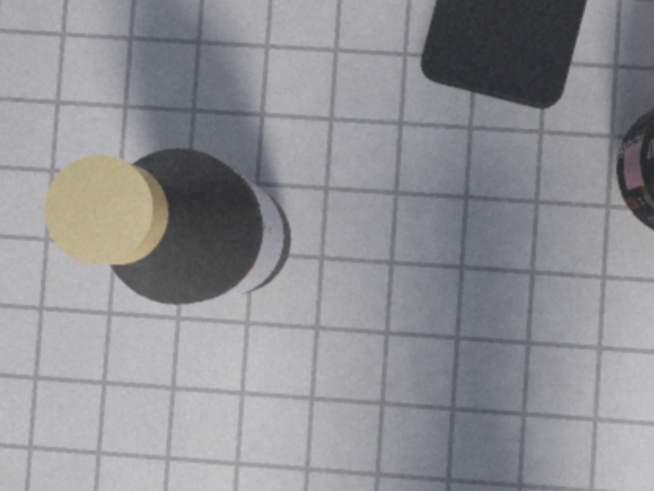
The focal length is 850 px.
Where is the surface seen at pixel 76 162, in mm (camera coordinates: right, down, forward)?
(-69, -23, 235)

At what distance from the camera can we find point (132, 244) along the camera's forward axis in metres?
0.233

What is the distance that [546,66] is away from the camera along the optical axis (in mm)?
450

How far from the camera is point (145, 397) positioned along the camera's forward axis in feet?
1.527

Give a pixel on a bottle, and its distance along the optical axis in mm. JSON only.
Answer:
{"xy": [169, 224], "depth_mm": 255}

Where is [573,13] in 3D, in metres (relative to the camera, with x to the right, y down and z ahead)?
(0.131, -0.123, 0.450)

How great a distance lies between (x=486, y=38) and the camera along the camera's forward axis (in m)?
0.452

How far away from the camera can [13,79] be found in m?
0.474

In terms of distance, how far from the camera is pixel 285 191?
464 mm

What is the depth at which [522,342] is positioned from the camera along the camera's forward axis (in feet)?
1.491

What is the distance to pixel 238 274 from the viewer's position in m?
0.325
